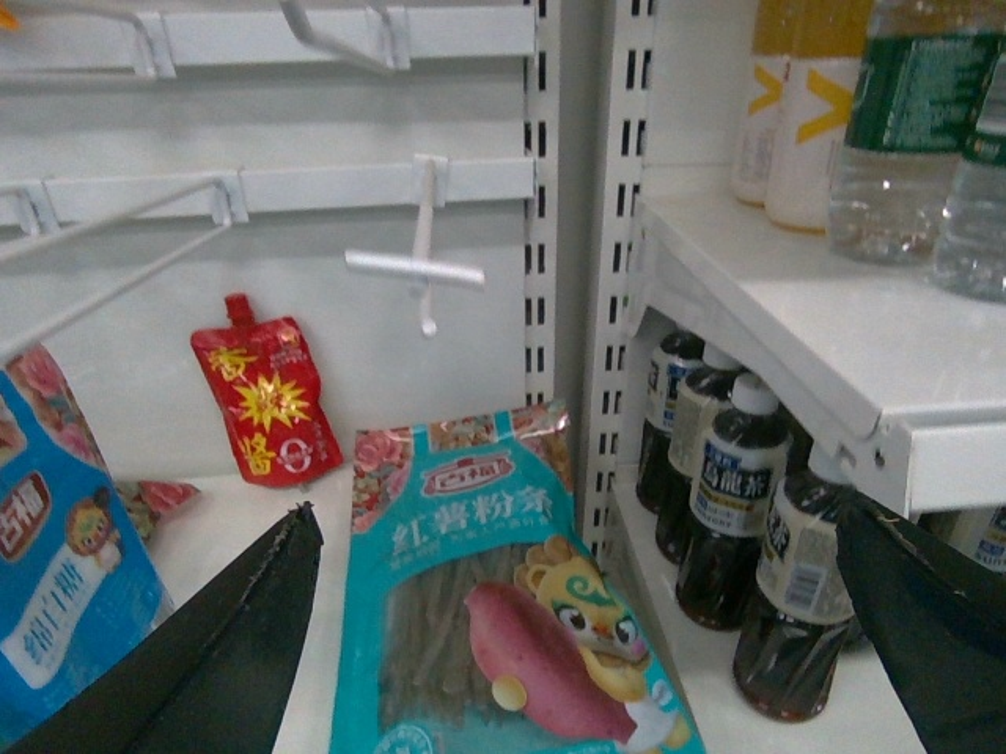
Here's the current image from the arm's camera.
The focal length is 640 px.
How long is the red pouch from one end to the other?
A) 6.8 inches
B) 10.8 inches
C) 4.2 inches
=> A
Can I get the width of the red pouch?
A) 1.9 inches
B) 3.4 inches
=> B
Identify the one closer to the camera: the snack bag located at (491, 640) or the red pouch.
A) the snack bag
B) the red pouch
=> A
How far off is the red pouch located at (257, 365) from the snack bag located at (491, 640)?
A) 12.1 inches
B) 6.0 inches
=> A
